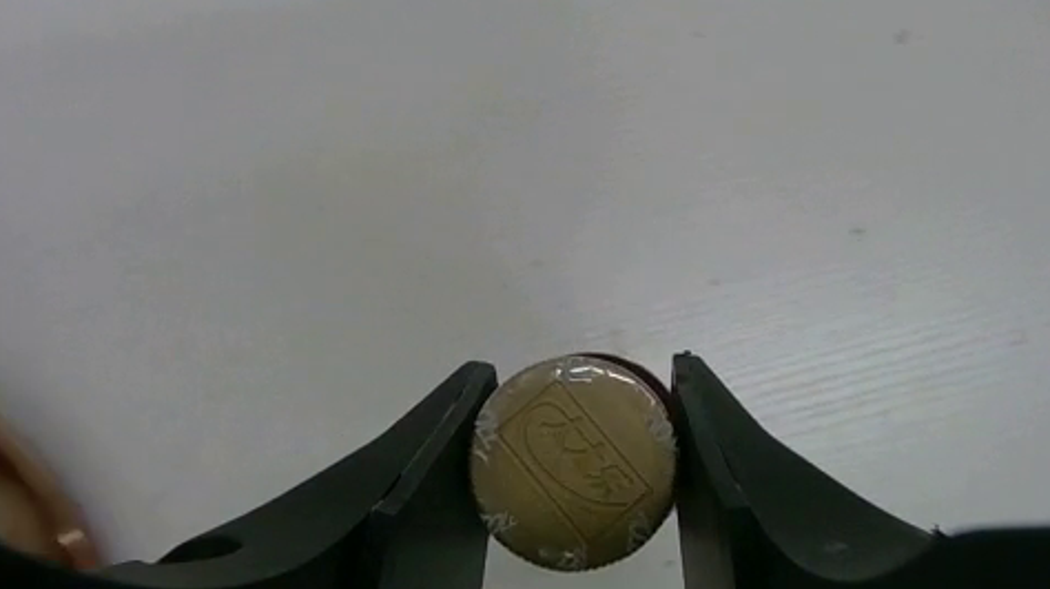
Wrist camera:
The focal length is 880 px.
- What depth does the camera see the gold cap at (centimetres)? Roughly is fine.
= 11
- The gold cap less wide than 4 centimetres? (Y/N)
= Y.
